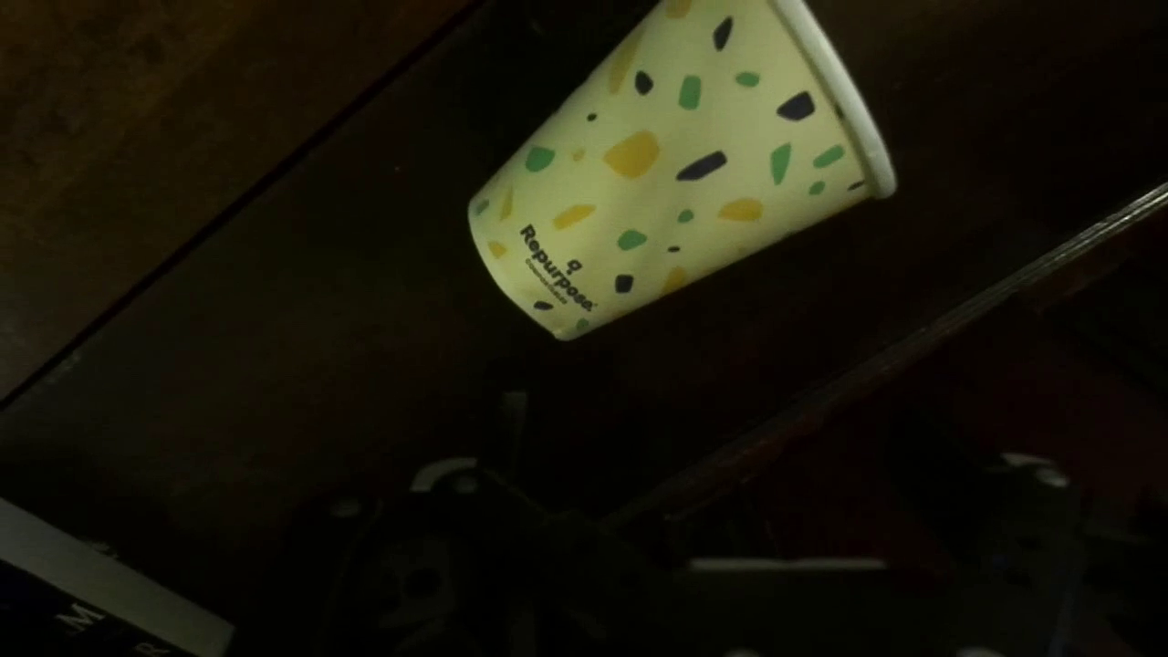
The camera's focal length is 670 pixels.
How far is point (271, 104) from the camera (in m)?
0.228
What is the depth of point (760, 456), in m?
0.329
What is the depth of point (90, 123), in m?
0.226
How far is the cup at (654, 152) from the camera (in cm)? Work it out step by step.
Actual size ≈ 11.4 cm
Endpoints: (472, 236), (843, 67)
Apparent size = √((843 - 472)² + (236 - 67)²) = 408 px
Distance = focal length × actual size / apparent size = 670 × 11.4 / 408 = 18.7 cm
